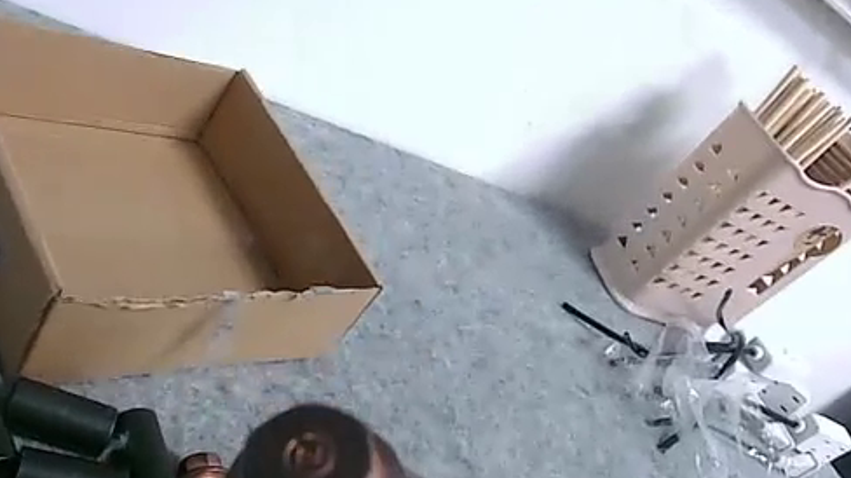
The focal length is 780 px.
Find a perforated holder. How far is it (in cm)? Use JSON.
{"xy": [735, 220], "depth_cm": 55.8}
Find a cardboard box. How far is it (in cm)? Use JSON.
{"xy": [142, 225], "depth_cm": 36.4}
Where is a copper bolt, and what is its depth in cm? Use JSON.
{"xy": [201, 473], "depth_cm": 27.8}
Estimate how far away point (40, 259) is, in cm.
25.1
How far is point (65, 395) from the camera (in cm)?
26.5
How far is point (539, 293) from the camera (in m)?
0.556
